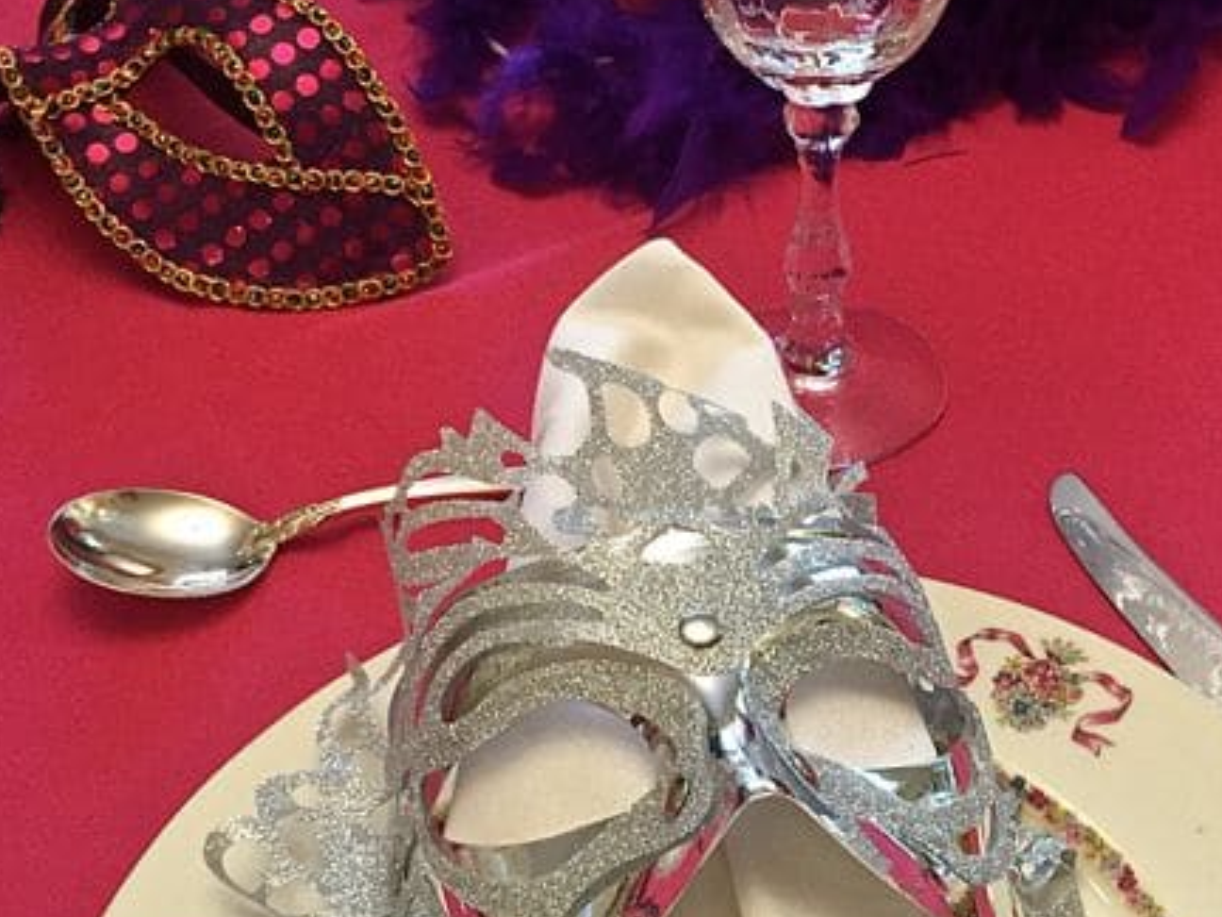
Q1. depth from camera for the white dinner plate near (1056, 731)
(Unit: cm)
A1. 64.4cm

